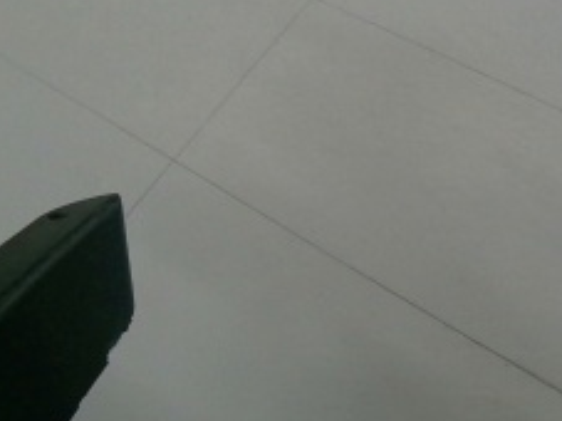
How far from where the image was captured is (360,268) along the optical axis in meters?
0.178

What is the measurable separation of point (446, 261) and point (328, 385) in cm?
5.5

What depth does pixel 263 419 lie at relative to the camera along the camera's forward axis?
16.5cm

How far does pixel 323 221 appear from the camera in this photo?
0.610 feet

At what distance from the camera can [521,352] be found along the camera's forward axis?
161 mm

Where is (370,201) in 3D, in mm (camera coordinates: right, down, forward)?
(32, -3, 187)

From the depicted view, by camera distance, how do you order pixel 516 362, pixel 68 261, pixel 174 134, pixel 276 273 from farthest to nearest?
pixel 174 134
pixel 276 273
pixel 516 362
pixel 68 261

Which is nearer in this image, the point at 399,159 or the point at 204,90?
the point at 399,159

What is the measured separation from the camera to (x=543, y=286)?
168mm

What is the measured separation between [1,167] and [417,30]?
0.169m

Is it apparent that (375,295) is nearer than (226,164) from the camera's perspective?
Yes

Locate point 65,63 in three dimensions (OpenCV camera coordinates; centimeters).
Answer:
(-8.7, -6.1, 22.7)

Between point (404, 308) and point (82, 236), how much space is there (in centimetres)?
11.8

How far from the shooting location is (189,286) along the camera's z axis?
7.23 inches

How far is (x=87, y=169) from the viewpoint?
20.6cm

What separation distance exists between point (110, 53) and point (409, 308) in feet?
0.515

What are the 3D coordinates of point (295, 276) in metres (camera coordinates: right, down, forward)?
(0.005, 0.022, 0.180)

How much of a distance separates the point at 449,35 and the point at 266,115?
81 mm

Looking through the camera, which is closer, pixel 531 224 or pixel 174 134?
pixel 531 224

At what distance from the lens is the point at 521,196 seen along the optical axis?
180 mm

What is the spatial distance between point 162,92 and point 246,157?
0.046 meters

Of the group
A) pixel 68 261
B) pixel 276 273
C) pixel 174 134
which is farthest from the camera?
pixel 174 134

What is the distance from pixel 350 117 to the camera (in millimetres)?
201
